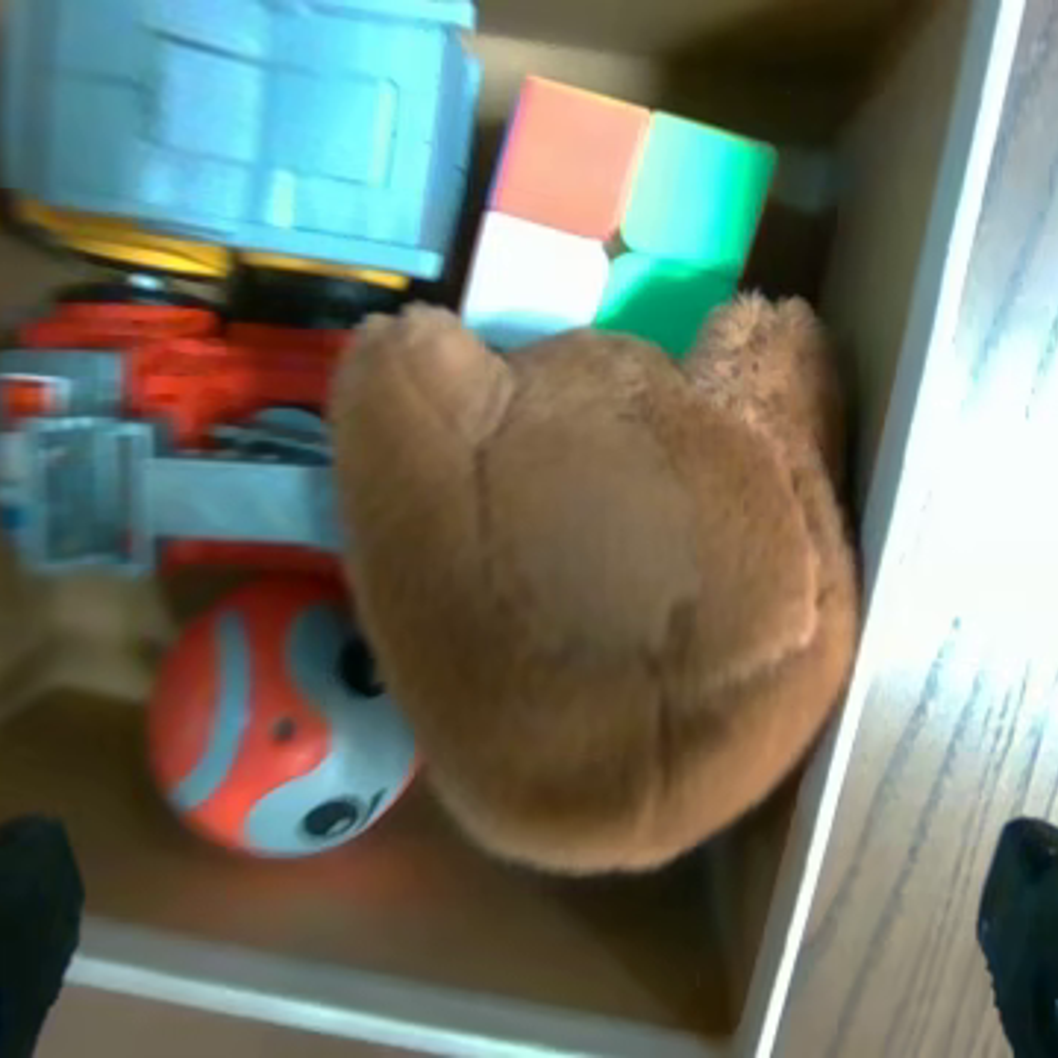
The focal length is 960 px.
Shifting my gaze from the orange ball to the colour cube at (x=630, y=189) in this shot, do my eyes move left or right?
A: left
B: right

B: right

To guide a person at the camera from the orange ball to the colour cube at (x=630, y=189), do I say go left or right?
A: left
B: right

B: right

